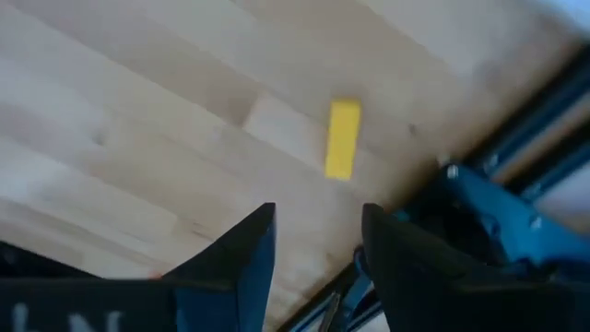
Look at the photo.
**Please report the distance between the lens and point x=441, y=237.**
Somewhere near 9.9in.

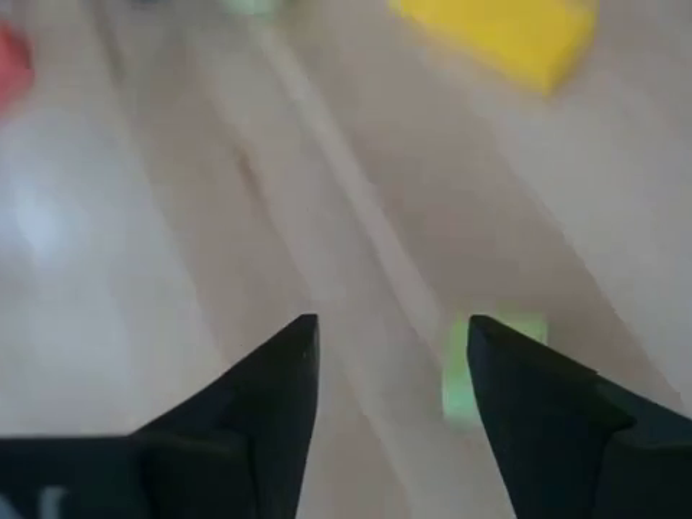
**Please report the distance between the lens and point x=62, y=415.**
Somewhere near 9.5in.

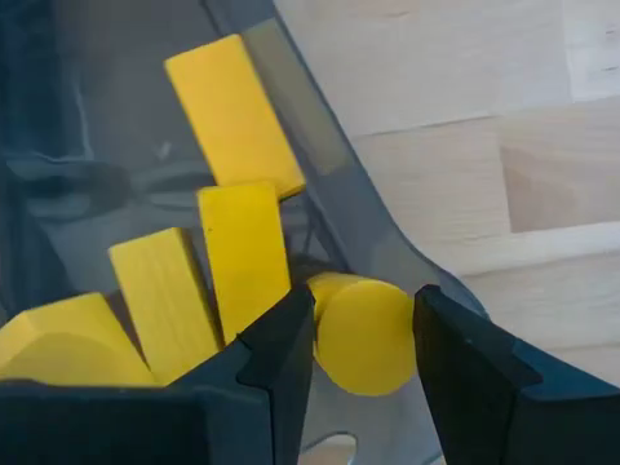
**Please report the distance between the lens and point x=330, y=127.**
Somewhere near 6.9in.

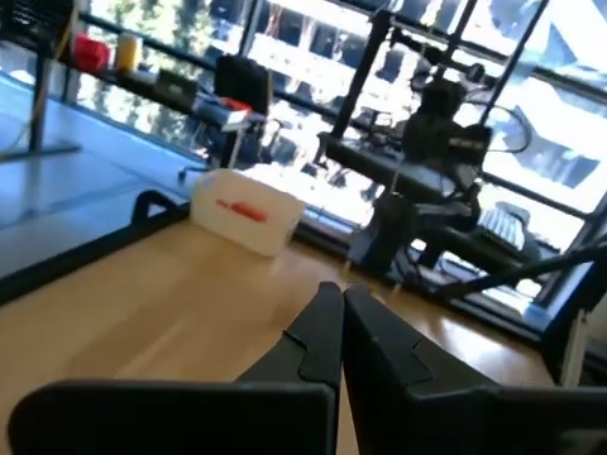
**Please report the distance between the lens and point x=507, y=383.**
Somewhere near 25.3in.

